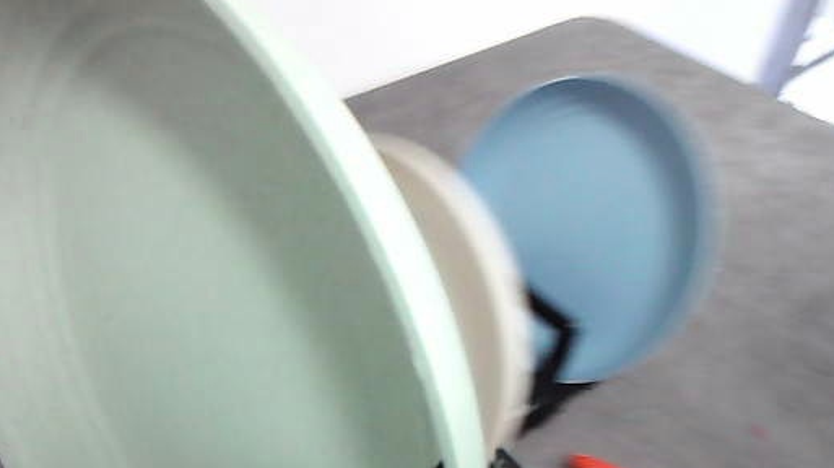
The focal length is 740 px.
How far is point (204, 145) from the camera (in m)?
0.151
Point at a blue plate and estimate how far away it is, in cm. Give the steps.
Pixel: (586, 169)
Opposite edges: (544, 84), (661, 342)
Apparent size = √((661 - 544)² + (342 - 84)²) = 283 px
True size ≈ 19.2 cm
Distance = focal length × true size / apparent size = 740 × 19.2 / 283 = 50.2 cm
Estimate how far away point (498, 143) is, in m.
0.522
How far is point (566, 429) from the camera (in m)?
0.509
